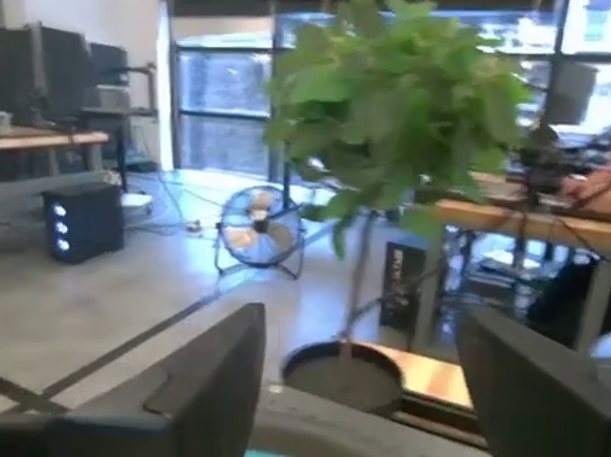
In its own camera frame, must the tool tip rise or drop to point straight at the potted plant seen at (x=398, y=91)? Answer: up
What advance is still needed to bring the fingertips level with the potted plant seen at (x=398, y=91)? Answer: approx. 8.3 inches
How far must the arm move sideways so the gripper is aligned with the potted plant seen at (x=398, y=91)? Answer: right by 1.4 inches
